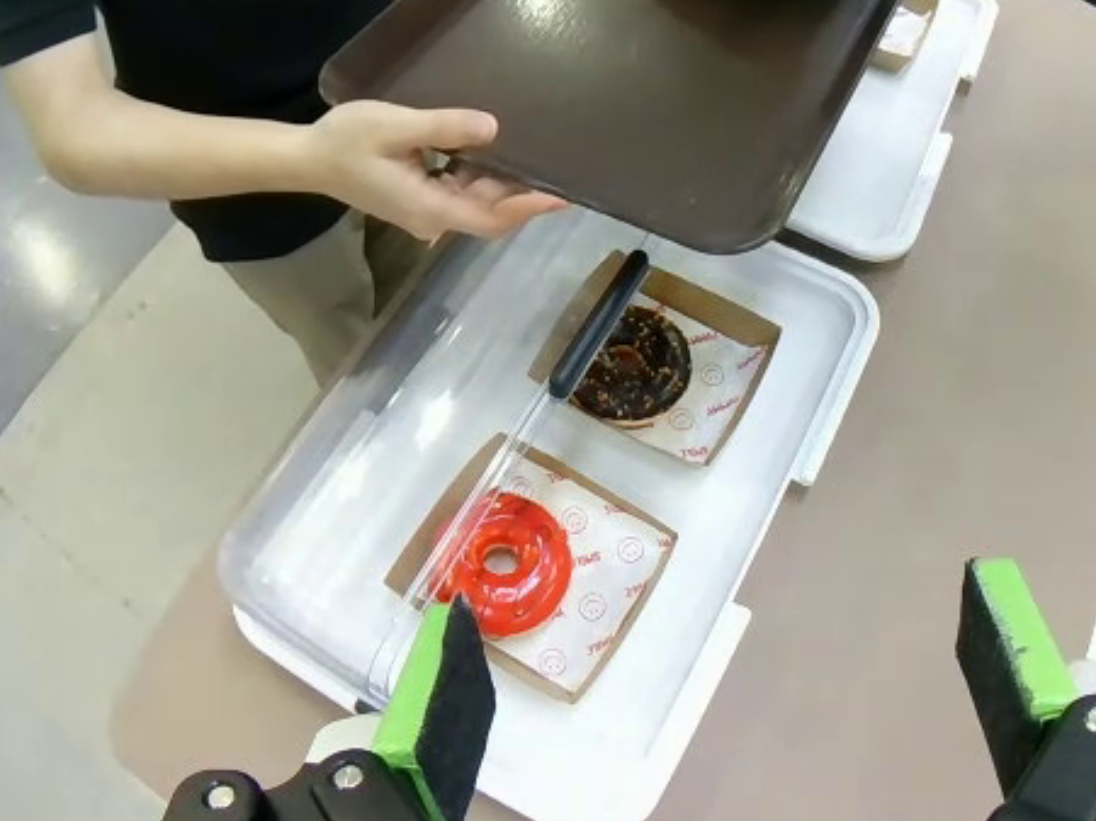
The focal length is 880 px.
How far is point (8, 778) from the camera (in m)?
1.150
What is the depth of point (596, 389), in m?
0.649
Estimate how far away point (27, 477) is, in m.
1.454
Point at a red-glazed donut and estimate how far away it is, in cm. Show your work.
Location: (511, 603)
Edge pixels: (463, 547), (565, 594)
Size in pixels = sqrt((565 - 463)^2 + (594 - 547)^2) = 112 px
Real size: about 7.3 cm
Distance = focal length * real size / size in pixels = 880 * 7.3 / 112 = 57.4 cm
